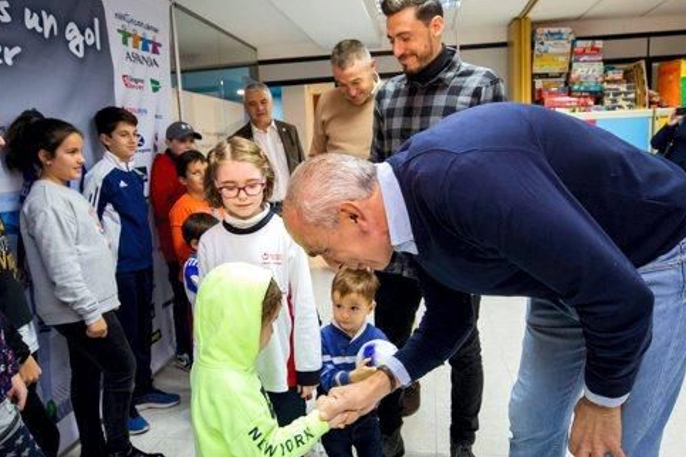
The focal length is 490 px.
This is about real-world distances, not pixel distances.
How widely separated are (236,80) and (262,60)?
1.67 metres

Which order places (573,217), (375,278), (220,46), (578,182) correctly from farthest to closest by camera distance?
(220,46)
(375,278)
(578,182)
(573,217)

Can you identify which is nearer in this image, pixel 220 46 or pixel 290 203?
pixel 290 203

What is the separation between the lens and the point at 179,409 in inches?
104

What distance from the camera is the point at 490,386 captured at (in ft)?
8.99

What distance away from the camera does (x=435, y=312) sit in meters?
1.27

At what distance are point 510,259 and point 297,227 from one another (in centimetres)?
41

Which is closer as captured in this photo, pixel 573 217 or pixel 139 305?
pixel 573 217

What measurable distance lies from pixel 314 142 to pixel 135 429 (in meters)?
1.70

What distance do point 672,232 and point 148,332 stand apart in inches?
96.5

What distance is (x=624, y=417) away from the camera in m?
1.02

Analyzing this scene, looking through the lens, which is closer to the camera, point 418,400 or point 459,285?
point 459,285

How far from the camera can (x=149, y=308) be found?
267cm

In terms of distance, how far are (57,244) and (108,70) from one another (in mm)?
1210

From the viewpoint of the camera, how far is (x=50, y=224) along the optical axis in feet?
6.11

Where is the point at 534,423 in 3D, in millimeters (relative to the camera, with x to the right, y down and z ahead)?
(506, 518, 1290)

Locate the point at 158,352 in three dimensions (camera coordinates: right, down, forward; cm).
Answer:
(-121, 81, 315)

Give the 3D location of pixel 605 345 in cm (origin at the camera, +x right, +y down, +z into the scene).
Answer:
(45, 20, 83)

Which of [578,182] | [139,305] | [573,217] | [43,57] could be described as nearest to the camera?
[573,217]

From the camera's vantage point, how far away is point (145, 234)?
2545mm

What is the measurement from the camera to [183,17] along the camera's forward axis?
4325 millimetres

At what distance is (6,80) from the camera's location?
200 centimetres

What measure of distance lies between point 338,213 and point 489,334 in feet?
9.61
